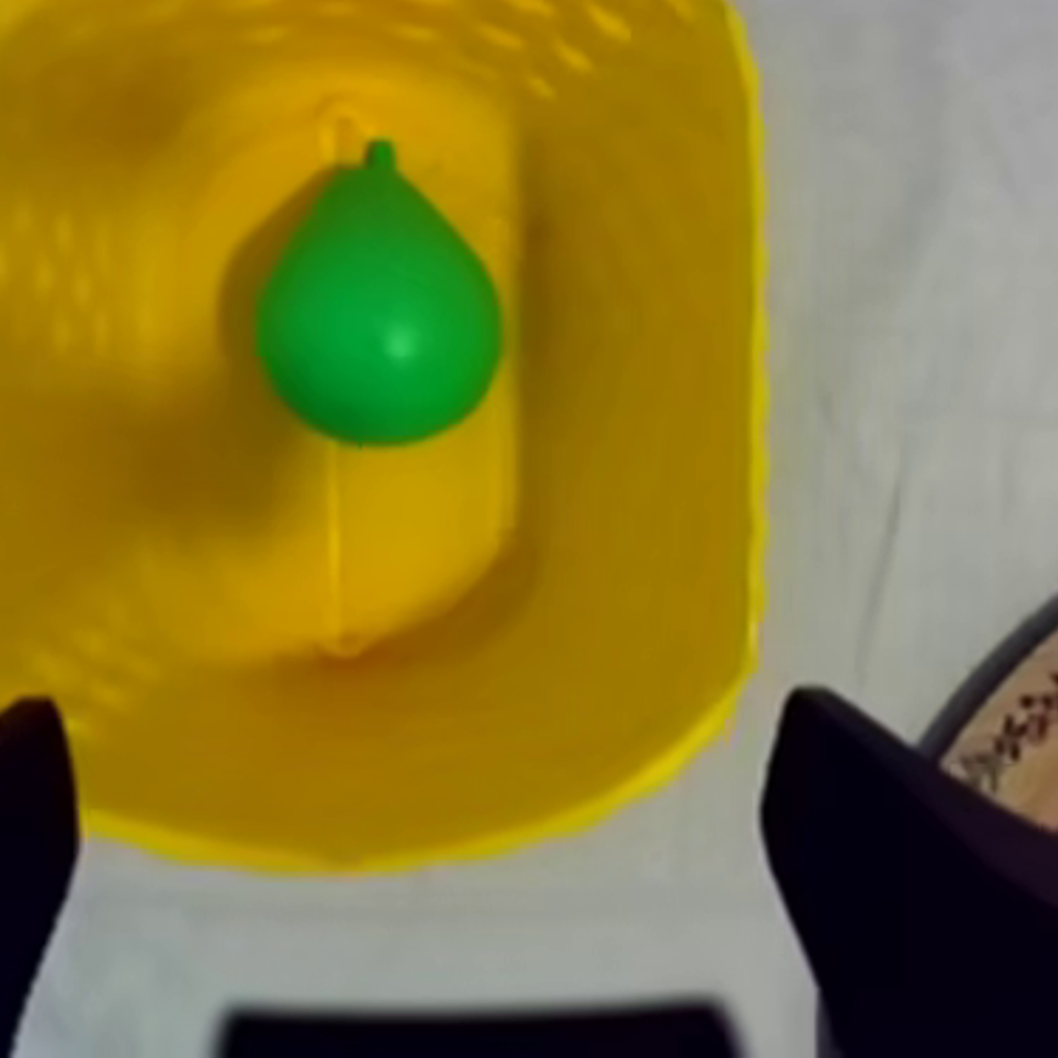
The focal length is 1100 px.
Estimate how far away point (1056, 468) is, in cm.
35.4
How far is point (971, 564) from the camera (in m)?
0.36
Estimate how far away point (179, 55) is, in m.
0.28
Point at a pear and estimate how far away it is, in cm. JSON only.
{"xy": [377, 315], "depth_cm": 27.2}
